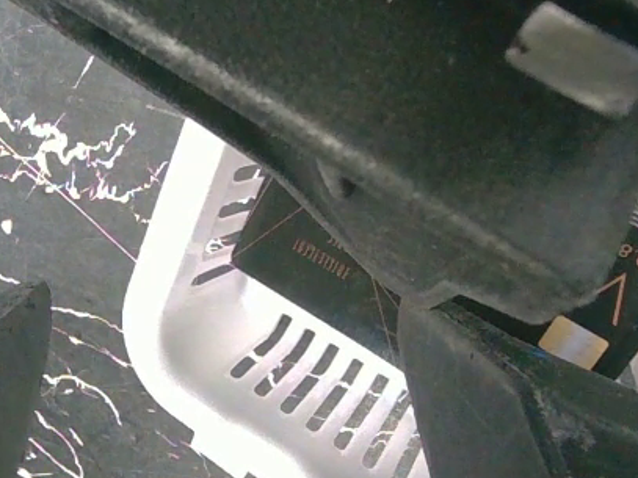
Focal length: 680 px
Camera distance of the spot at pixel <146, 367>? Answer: 150 millimeters.
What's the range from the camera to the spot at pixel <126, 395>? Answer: 212 millimeters.
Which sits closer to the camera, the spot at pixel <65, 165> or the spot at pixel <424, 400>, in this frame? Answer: The spot at pixel <424, 400>.
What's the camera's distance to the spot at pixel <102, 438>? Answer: 220 millimeters.
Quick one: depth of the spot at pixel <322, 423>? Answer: 157 millimeters.
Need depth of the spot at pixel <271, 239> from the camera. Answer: 160 millimeters.
